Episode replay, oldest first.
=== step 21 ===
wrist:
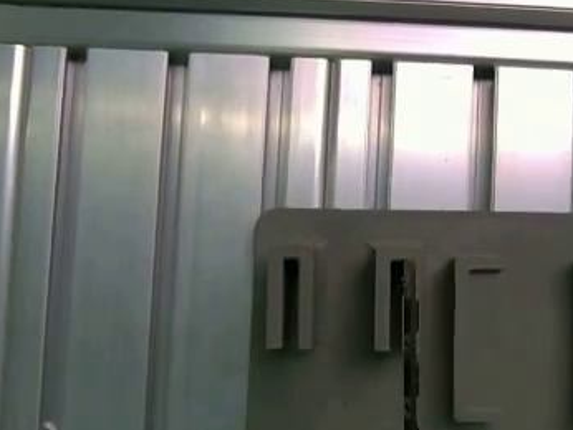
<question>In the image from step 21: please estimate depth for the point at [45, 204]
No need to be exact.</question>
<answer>26cm.</answer>
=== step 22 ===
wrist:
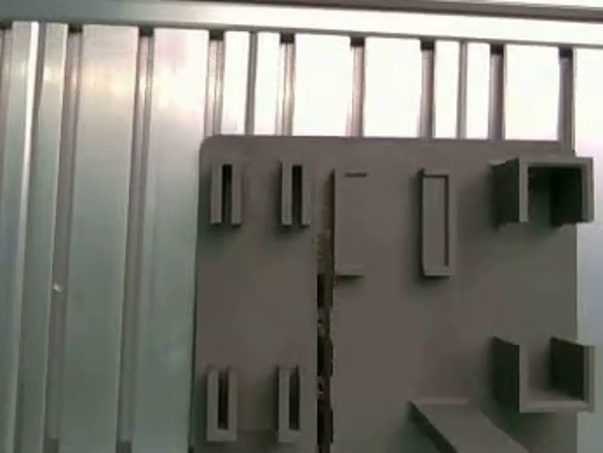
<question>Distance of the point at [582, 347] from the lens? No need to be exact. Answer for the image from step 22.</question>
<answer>35cm.</answer>
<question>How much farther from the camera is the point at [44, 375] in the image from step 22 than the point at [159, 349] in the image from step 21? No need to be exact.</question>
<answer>12cm.</answer>
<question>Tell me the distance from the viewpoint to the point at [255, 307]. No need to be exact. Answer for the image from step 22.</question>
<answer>37cm.</answer>
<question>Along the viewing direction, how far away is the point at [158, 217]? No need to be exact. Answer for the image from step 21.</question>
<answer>26cm.</answer>
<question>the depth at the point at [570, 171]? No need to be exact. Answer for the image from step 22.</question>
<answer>35cm.</answer>
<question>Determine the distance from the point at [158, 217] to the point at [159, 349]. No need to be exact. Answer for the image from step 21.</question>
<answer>5cm.</answer>
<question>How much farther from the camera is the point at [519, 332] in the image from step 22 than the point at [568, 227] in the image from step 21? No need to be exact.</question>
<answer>15cm.</answer>
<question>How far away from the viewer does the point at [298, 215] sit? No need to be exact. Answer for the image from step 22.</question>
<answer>37cm.</answer>
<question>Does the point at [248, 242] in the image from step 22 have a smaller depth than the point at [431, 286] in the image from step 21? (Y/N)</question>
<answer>N.</answer>
